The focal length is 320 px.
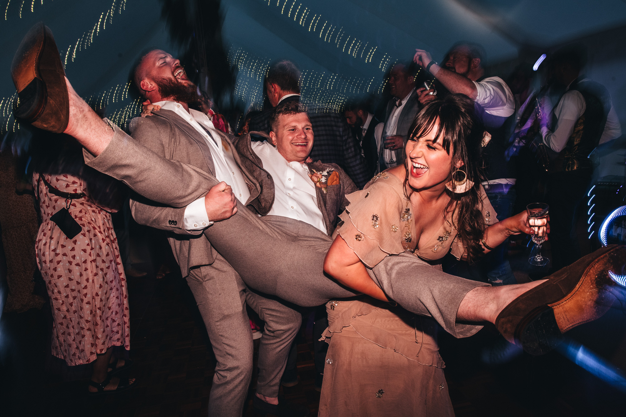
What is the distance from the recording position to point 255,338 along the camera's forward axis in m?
2.46

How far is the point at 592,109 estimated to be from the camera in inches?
89.4

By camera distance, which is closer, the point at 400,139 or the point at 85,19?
the point at 85,19

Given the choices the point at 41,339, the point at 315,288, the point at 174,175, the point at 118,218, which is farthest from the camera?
the point at 118,218

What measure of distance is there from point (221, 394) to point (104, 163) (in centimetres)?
104

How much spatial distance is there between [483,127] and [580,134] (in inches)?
68.0

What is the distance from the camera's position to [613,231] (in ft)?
10.6

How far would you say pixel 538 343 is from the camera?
74cm

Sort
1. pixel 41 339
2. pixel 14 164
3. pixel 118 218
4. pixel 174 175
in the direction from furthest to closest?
pixel 118 218
pixel 41 339
pixel 14 164
pixel 174 175

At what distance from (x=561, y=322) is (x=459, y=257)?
2.26 feet

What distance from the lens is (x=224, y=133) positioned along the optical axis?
1.68 meters

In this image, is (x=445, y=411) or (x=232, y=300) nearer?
(x=445, y=411)

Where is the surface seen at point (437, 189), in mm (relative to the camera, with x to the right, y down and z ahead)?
(493, -74, 1278)

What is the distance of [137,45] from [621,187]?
4.64 meters

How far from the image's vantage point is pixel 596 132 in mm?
2309

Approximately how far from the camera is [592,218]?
4.00 m

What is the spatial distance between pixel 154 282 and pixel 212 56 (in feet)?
7.97

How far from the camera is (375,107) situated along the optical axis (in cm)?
337

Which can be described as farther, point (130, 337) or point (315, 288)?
point (130, 337)

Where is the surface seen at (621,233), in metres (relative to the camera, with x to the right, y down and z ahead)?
(2.94, 0.24, 3.08)

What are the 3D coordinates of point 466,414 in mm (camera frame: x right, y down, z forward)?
(790, 1061, 1661)

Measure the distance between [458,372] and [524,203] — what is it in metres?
2.14

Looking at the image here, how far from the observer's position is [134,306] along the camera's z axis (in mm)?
3045
